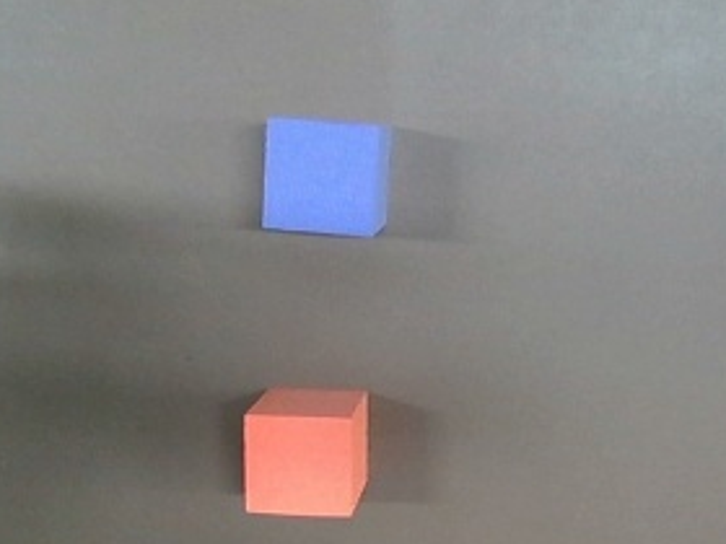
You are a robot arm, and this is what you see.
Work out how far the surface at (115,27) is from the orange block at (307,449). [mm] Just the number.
274

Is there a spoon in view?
No

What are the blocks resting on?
A plain grey surface

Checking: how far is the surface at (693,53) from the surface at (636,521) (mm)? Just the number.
295

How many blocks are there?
Two

